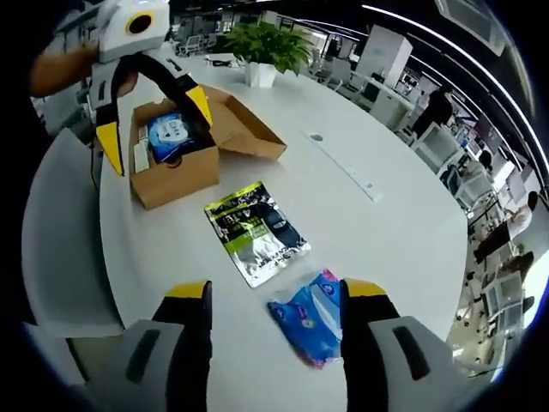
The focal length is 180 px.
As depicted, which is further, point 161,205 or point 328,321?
point 161,205

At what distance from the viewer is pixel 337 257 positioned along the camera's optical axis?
30.0 cm

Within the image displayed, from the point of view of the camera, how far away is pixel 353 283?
3.69 inches

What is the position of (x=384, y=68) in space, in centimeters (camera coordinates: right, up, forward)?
(310.9, 384.2, 334.6)

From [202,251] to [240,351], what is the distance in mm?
164

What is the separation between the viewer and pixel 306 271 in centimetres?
27.5

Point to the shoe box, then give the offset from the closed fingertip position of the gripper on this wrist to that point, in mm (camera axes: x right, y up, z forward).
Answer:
[176,163], offset (-167, 117, 121)

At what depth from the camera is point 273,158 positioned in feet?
1.262

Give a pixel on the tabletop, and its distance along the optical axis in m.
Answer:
(377, 232), 0.350 m

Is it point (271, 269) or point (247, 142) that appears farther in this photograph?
point (247, 142)

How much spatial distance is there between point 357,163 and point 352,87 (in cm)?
392.6

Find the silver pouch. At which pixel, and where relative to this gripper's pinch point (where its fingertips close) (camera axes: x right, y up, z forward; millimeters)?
[256,232], offset (-43, 8, 166)

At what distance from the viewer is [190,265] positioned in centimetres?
24.3

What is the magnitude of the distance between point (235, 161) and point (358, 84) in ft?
13.729

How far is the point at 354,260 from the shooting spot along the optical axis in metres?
0.300

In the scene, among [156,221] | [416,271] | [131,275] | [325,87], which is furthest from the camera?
[325,87]

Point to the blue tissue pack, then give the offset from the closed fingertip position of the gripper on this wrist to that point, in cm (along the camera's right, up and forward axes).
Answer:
[310,316], offset (3.2, -8.2, 5.8)

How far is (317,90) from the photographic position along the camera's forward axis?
0.866m

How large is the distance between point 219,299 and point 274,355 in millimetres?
117

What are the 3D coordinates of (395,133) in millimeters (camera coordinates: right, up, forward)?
(2095, 1221, 2496)

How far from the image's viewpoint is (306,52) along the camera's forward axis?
562 mm
